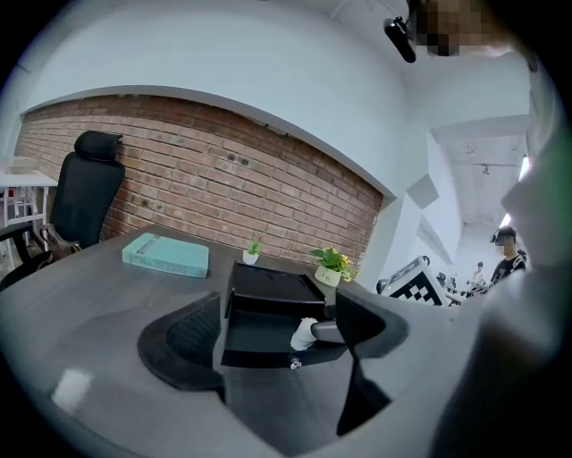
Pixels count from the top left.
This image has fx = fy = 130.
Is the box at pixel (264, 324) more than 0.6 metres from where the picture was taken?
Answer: nope
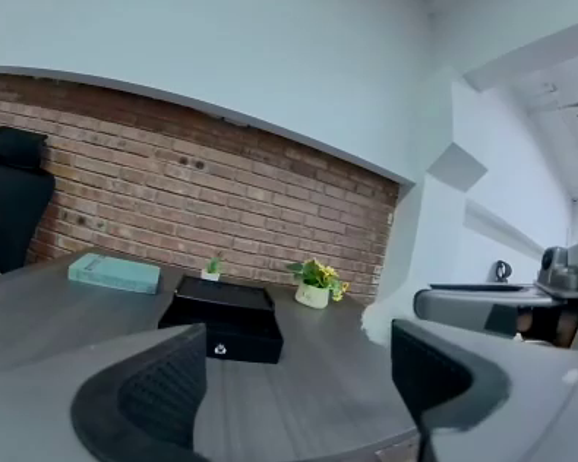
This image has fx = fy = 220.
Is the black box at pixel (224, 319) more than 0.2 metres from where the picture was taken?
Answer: yep
